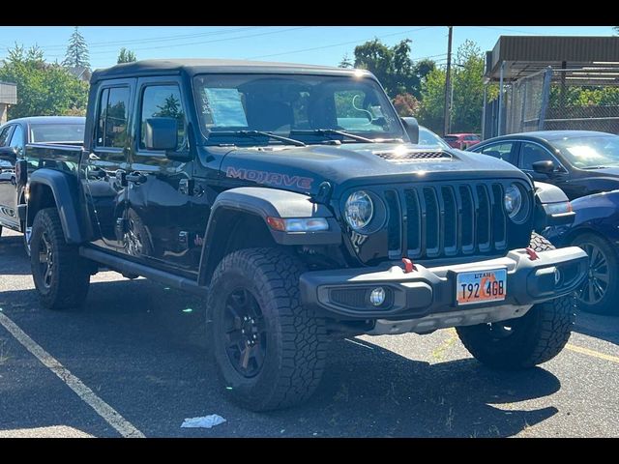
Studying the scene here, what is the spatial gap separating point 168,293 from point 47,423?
3745 mm

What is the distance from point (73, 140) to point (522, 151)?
216 inches

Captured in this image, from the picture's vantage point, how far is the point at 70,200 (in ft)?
22.9

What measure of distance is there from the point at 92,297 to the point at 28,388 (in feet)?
9.64

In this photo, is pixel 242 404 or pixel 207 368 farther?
pixel 207 368

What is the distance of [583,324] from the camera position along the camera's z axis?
6887 mm

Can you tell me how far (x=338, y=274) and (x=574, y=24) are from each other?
736cm

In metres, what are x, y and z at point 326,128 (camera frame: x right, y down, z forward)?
(0.12, -0.72, 5.83)

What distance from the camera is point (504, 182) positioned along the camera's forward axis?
16.2 feet

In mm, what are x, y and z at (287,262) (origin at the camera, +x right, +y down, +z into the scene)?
(-119, 166, 4566)

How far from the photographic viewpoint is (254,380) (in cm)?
465

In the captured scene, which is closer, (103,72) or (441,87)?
(103,72)

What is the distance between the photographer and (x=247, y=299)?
15.7 ft

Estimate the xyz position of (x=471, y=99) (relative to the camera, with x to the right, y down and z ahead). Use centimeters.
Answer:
(951, -781, 4909)

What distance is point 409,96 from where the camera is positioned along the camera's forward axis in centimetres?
5881

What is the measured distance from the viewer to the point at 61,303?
7.20m

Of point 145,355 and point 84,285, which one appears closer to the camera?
point 145,355

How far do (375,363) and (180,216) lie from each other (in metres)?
1.68

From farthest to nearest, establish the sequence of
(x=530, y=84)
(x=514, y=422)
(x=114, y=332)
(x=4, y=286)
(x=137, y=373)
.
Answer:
(x=530, y=84) > (x=4, y=286) > (x=114, y=332) > (x=137, y=373) > (x=514, y=422)

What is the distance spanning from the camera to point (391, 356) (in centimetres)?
599

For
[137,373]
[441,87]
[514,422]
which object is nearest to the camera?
[514,422]

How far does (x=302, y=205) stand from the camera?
4457 millimetres

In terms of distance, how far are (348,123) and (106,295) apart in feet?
11.3
